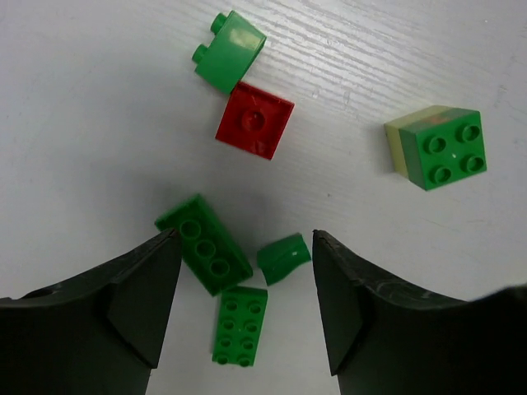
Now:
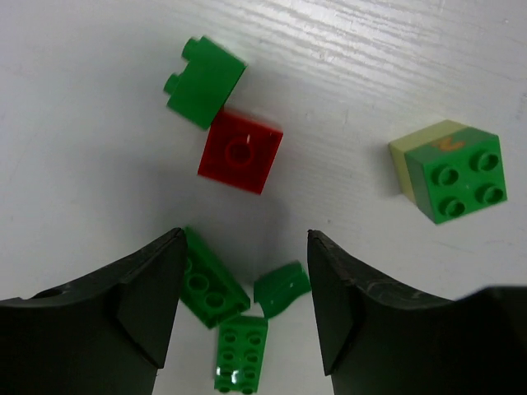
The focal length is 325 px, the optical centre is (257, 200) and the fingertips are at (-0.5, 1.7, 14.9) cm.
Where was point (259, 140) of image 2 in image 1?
[272, 110]
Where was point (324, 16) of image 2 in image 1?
[332, 7]
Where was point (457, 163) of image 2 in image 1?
[445, 134]
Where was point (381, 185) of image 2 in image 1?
[377, 163]
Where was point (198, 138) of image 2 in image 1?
[217, 106]
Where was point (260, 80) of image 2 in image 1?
[274, 60]
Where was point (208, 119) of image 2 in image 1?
[230, 87]
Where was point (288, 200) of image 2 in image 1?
[293, 173]
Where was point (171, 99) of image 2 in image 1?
[198, 66]
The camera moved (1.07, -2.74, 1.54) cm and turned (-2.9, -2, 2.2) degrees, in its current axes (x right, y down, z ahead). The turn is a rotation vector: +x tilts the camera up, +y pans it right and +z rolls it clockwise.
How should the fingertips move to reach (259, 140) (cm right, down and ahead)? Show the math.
In image 1: (272, 110)
Lens distortion: small
Corrected for the turn = (272, 110) rotated by (2.9, 2, -2.2) degrees = (280, 91)
Shift in y = 91 - 140 = -49 px
Pixels from centre = 91 - 200 = -109 px
Depth = (focal length * move down - pixels from centre * move ahead) / shift = (325 * (-2.74) - (-109) * 1.54) / (-49) = (-890.5 - (-167.86)) / (-49) = -722.64 / (-49) = 14.7 cm
Right of the camera = (x - centre x) * depth / focal length = (259 - 257) * 14.7 / 325 = 0.1 cm
Down from the camera = (y - centre y) * depth / focal length = (140 - 200) * 14.7 / 325 = -2.7 cm
Offset = (right, down, depth) - fingertips = (0.1, -2.7, 14.7) - (-0.5, 1.7, 14.9) = (0.6, -4.4, -0.2) cm
Would the fingertips close on that exact spot? no
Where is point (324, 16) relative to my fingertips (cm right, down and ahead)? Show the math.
In image 1: (332, 7)
Lens distortion: small
Corrected for the turn = (332, 7) rotated by (2.9, 2, -2.2) degrees = (339, -21)
Shift in y = -21 - 16 = -37 px
Pixels from centre = -21 - 200 = -221 px
Depth = (focal length * move down - pixels from centre * move ahead) / shift = (325 * (-2.74) - (-221) * 1.54) / (-37) = (-890.5 - (-340.34)) / (-37) = -550.16 / (-37) = 14.9 cm
Right of the camera = (x - centre x) * depth / focal length = (324 - 257) * 14.9 / 325 = 3.1 cm
Down from the camera = (y - centre y) * depth / focal length = (16 - 200) * 14.9 / 325 = -8.4 cm
Offset = (right, down, depth) - fingertips = (3.1, -8.4, 14.9) - (-0.5, 1.7, 14.9) = (3.6, -10.1, 0.0) cm
Would the fingertips close on that exact spot? no
